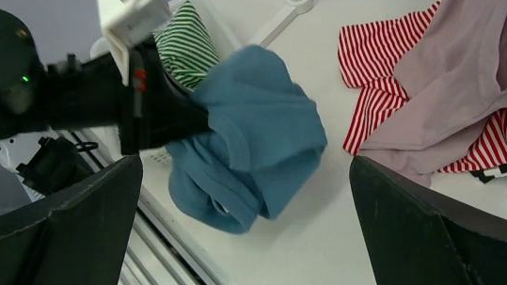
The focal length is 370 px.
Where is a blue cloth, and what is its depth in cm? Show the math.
Position in the image: (238, 172)
Endpoints: (187, 214), (292, 83)
Size in pixels = √((292 - 187)² + (214 - 83)²) = 168 px
Physical size ≈ 18.6 cm
Distance = focal length · physical size / size in pixels = 370 · 18.6 / 168 = 41.0 cm
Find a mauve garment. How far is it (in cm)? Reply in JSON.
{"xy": [457, 75], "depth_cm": 50.0}
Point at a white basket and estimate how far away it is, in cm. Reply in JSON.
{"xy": [156, 160], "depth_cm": 59.2}
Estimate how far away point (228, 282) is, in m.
0.511
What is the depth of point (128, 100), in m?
0.297
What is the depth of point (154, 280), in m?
0.540
